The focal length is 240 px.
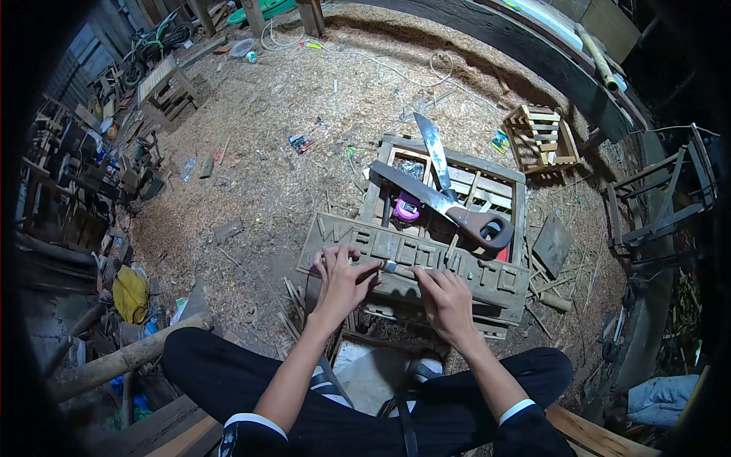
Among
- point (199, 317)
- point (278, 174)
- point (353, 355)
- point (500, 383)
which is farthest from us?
point (278, 174)

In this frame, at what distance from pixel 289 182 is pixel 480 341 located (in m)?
0.90

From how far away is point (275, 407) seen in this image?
26.7 cm

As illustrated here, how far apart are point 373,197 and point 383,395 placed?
0.56 meters

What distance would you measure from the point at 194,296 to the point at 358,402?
823 mm

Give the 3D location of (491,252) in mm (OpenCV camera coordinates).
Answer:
(260, 39, 475)

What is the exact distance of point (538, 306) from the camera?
835 millimetres

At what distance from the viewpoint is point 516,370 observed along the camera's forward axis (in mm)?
323

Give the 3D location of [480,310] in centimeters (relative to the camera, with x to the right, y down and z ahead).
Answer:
(22.3, 15.8, 44.0)

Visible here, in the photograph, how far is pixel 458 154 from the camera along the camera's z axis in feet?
1.74

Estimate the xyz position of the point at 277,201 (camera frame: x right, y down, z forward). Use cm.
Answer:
(-40.7, -14.3, 92.2)

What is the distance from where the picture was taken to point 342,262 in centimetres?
40.6

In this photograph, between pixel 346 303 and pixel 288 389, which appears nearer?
pixel 288 389

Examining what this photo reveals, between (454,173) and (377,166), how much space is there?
193 millimetres

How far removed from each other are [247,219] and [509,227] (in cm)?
94.4

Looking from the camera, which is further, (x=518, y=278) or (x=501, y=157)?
(x=501, y=157)

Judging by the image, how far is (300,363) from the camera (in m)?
0.31

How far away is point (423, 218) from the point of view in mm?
508

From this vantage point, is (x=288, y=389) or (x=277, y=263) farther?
(x=277, y=263)

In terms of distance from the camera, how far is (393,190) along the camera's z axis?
515 mm

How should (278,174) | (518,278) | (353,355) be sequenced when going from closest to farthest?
(518,278) → (353,355) → (278,174)

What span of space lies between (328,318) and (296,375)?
0.11 meters

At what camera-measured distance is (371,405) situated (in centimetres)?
56.0
